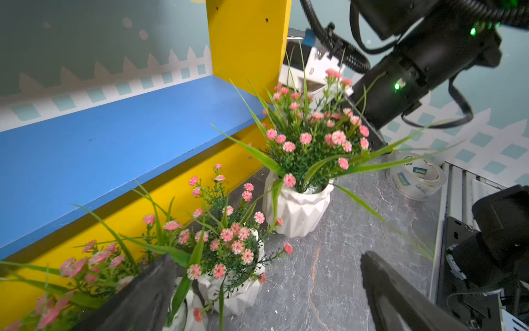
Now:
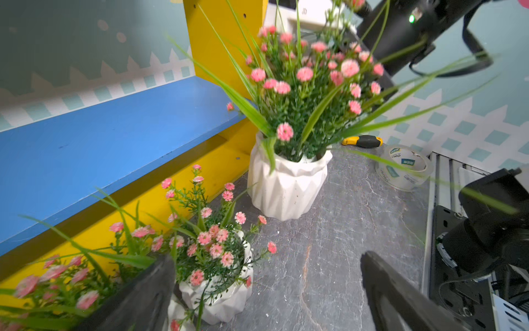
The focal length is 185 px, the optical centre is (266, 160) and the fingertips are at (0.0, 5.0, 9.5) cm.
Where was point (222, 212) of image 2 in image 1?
[241, 211]
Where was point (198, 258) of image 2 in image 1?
[219, 253]
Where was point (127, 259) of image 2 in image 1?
[156, 249]
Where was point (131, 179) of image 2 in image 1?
[157, 173]
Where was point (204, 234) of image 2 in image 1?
[226, 231]
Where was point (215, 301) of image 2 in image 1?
[232, 294]
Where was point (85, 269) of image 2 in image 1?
[120, 256]
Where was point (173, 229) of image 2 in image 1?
[199, 223]
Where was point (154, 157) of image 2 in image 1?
[177, 154]
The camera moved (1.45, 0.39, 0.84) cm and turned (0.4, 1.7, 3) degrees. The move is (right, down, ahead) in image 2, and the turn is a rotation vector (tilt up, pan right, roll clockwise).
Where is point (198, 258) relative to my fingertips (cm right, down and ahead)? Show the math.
Match in image 1: (219, 253)
Lens distortion: small
Without the rotation = (219, 253) rotated by (-0.4, -1.7, -3) degrees = (218, 258)
Parallax in x = 218 − 198 = 20 px
Pixels from centre = 218 − 266 = -48 px
Depth = (focal length × move right − pixels from centre × move ahead) ÷ parallax = (185 × 1.45 − (-48) × 0.84) ÷ 20 = (268.25 − (-40.32)) ÷ 20 = 308.57 ÷ 20 = 15.4 cm
Right of the camera ≈ -5.7 cm
Down from the camera ≈ 7.6 cm
From the fingertips = (right, down, depth) − fingertips = (-5.7, 7.6, 15.4) − (0.0, 5.0, 9.5) = (-5.7, 2.6, 5.9) cm
Would the fingertips close on that exact spot? no
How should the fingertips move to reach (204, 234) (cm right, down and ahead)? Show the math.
Match in image 1: (226, 231)
Lens distortion: small
Without the rotation = (226, 231) rotated by (-0.4, -1.7, -3) degrees = (224, 235)
Parallax in x = 224 − 204 = 20 px
Pixels from centre = 224 − 266 = -42 px
Depth = (focal length × move right − pixels from centre × move ahead) ÷ parallax = (185 × 1.45 − (-42) × 0.84) ÷ 20 = (268.25 − (-35.28)) ÷ 20 = 303.53 ÷ 20 = 15.2 cm
Right of the camera ≈ -5.2 cm
Down from the camera ≈ 5.7 cm
From the fingertips = (right, down, depth) − fingertips = (-5.2, 5.7, 15.2) − (0.0, 5.0, 9.5) = (-5.2, 0.7, 5.7) cm
Would the fingertips close on that exact spot? no
